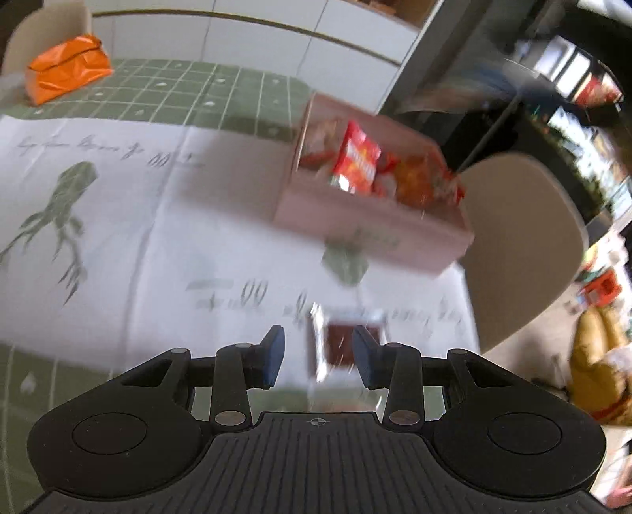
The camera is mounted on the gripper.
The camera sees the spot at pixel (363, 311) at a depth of 0.262 m.
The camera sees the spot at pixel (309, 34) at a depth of 0.930 m.
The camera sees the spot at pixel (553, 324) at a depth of 1.687 m.
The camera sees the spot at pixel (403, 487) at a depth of 0.040 m.
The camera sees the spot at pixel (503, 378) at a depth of 0.070 m.
